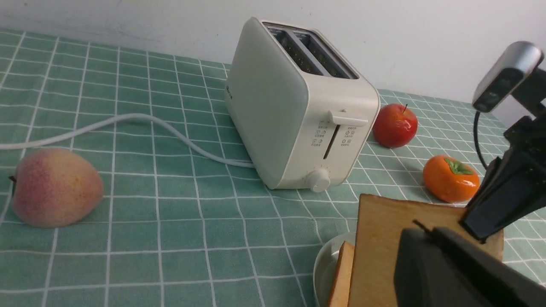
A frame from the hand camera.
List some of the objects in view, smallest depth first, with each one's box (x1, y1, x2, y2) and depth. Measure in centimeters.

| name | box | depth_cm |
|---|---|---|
| pink peach | [12, 148, 104, 228] | 34.2 |
| white toaster | [225, 17, 380, 192] | 43.4 |
| white plate | [313, 232, 356, 307] | 44.9 |
| orange persimmon | [423, 155, 479, 203] | 61.2 |
| red apple | [372, 104, 418, 148] | 69.3 |

